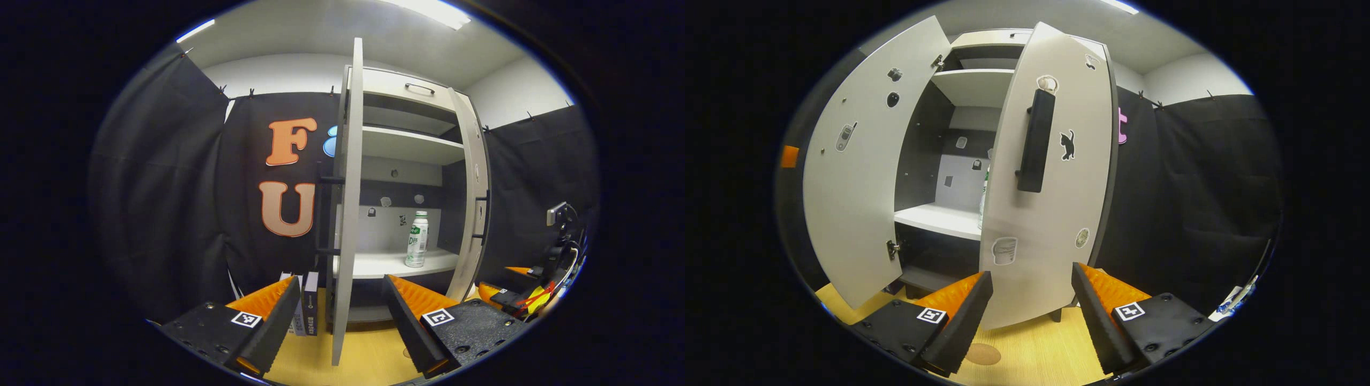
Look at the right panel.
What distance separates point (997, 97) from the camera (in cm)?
50.2

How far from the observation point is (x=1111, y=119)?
13.51 inches

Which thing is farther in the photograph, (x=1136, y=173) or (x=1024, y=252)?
(x=1136, y=173)

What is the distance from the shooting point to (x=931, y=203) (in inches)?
22.20

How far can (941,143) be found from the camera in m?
0.552

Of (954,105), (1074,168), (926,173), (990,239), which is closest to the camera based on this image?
(990,239)

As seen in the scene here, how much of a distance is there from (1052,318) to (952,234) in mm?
442

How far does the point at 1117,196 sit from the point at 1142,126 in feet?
1.994

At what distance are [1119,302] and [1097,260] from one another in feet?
3.344

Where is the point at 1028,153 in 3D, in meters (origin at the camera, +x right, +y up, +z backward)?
(0.001, 0.061, -0.205)

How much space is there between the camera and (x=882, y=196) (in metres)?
0.260

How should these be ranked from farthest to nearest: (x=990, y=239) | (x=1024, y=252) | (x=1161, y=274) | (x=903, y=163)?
(x=1161, y=274)
(x=903, y=163)
(x=1024, y=252)
(x=990, y=239)

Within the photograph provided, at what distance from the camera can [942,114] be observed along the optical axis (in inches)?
19.13

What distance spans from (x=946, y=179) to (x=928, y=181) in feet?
0.300

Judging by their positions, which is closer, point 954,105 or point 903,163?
point 903,163

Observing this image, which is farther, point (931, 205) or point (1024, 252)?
point (931, 205)

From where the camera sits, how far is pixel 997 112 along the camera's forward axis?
597 mm

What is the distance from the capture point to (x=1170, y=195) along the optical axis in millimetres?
834

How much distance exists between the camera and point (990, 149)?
61.2 cm

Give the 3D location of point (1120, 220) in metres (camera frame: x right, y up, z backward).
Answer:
(0.564, -0.160, -0.919)

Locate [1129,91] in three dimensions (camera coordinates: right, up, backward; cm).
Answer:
(75.4, 87.8, -85.1)

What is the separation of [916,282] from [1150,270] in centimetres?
131.8

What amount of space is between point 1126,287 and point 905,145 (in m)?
0.486
